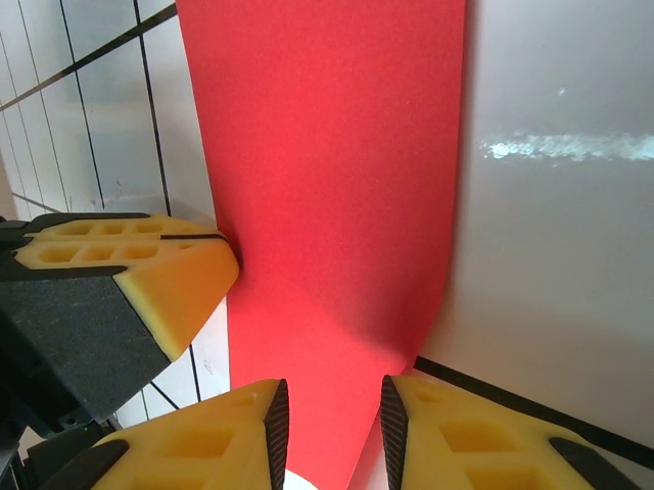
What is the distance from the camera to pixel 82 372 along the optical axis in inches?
4.83

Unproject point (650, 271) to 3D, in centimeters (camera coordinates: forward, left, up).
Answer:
(6.1, -5.0, -0.3)

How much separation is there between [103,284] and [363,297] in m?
0.073

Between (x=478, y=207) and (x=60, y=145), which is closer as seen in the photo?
(x=478, y=207)

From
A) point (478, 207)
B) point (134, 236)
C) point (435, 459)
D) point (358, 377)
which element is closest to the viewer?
point (435, 459)

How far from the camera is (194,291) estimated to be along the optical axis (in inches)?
5.15

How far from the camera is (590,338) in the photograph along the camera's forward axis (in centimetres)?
7.0

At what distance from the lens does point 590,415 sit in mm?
73

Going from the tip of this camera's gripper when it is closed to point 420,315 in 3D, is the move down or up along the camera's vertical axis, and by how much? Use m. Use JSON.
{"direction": "up", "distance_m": 0.019}

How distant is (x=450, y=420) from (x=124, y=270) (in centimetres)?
9.6

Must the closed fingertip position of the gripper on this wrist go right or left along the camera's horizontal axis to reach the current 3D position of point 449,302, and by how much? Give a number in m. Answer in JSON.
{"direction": "right", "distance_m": 0.025}

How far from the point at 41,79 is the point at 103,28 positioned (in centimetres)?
14.9

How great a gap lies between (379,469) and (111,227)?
12.1 centimetres

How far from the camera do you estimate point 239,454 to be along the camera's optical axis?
60mm

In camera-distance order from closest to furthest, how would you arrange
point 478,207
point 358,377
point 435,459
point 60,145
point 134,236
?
point 435,459
point 478,207
point 358,377
point 134,236
point 60,145

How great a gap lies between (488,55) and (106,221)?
0.448ft

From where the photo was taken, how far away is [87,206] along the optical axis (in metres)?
0.283

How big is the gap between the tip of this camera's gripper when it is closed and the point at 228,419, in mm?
30

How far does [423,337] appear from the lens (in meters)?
0.095

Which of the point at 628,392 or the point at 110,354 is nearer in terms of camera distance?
the point at 628,392

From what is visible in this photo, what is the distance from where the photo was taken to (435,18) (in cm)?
7.5

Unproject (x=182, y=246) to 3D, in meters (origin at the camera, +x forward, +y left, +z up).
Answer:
(0.134, 0.048, 0.001)

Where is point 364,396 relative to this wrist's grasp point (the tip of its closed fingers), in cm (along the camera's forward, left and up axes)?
(2.3, -0.9, -0.8)

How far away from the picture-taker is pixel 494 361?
8.4 cm

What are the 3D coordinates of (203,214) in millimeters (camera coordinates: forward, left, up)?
(161, 49, 14)

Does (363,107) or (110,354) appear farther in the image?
(110,354)

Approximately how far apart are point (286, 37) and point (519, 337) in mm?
90
